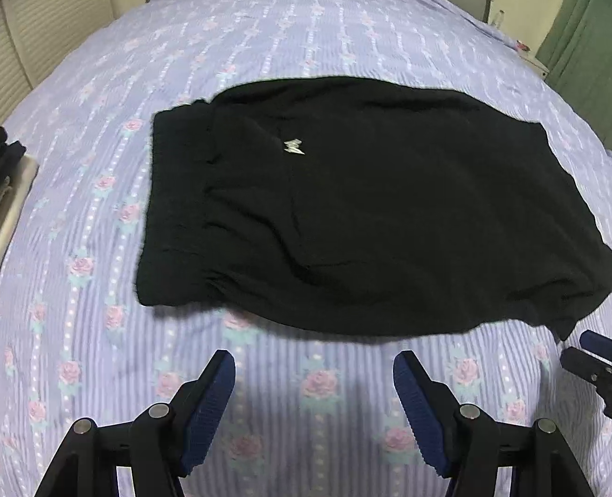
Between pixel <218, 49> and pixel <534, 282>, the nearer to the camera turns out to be pixel <534, 282>.
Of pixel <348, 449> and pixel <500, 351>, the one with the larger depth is pixel <500, 351>.
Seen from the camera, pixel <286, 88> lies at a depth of 233 millimeters.
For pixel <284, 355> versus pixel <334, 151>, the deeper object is pixel <334, 151>.
